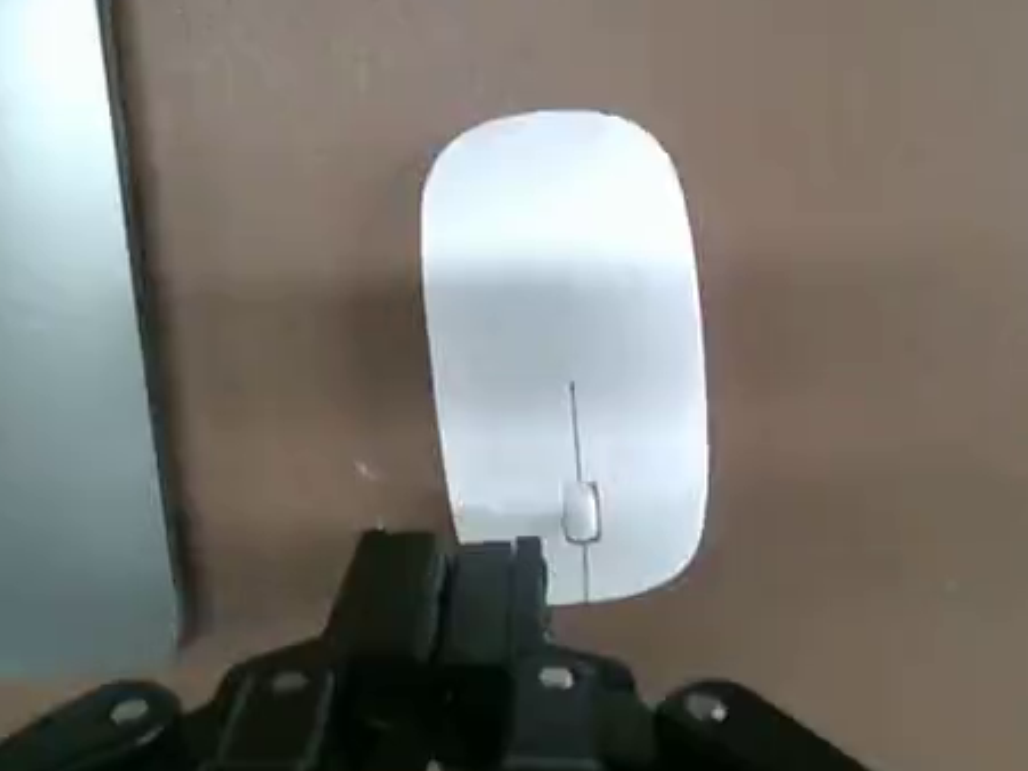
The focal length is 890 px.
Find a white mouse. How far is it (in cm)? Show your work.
Pixel: (564, 322)
Edge pixels: (543, 112), (592, 600)
Size in the image = √((592 - 543)² + (600 - 112)²) = 490 px
Real size ≈ 11.1 cm
Distance from the camera = focal length × real size / size in the image = 890 × 11.1 / 490 = 20.2 cm
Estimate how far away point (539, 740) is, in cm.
9.1
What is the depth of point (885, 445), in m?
0.21
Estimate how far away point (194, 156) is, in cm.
19.5
